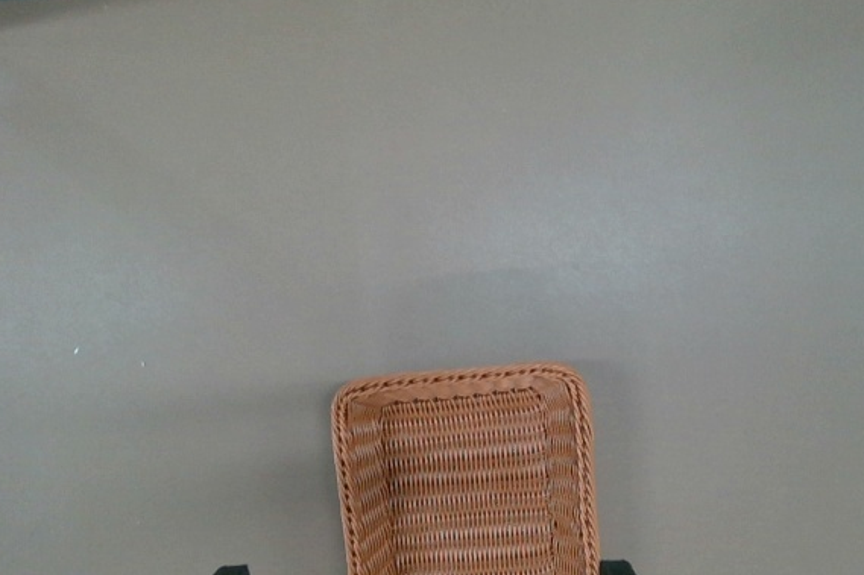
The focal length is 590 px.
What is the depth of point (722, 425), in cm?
60.4
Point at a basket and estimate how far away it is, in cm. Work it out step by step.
Position in the image: (466, 463)
Endpoints: (346, 549), (596, 529)
Apparent span = sqrt((596 - 346)**2 + (549 - 529)**2) = 251 px
Physical span ~ 24.1 cm
Distance from the camera = focal length * physical span / apparent span = 590 * 24.1 / 251 = 56.6 cm
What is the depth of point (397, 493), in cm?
61.9
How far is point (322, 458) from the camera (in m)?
0.622
